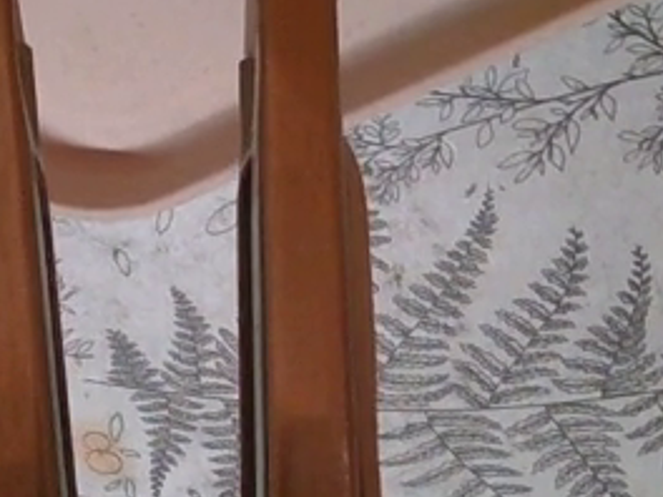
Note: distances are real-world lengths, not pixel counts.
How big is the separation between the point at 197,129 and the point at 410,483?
0.10m

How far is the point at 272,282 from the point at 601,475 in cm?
16.9

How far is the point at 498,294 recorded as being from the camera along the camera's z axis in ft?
0.67

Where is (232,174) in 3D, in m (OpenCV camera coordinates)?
(-0.018, -0.014, 0.178)

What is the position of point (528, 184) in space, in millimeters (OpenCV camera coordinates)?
(36, -12, 193)

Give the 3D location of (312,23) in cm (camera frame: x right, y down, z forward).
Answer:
(-0.2, -1.8, 8.1)

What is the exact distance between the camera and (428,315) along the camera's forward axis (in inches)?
8.20

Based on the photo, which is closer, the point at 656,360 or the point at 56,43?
the point at 56,43

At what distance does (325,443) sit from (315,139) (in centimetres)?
2.4

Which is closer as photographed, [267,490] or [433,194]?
[267,490]

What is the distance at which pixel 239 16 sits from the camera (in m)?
0.18

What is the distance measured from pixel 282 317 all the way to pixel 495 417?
0.15 metres

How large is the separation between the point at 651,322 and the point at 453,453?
0.05 metres

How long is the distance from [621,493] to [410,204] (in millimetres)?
85

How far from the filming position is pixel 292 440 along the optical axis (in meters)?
0.07

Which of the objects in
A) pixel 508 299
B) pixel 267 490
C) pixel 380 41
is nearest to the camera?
pixel 267 490

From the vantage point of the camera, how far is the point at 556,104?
0.608 ft

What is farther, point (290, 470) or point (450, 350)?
point (450, 350)

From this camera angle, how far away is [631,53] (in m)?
0.18

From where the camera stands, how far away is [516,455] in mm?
225

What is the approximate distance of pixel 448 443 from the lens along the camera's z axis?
0.22 m

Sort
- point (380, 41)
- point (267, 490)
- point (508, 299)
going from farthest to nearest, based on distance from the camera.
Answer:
point (508, 299) > point (380, 41) > point (267, 490)

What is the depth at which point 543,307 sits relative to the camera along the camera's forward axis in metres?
0.21
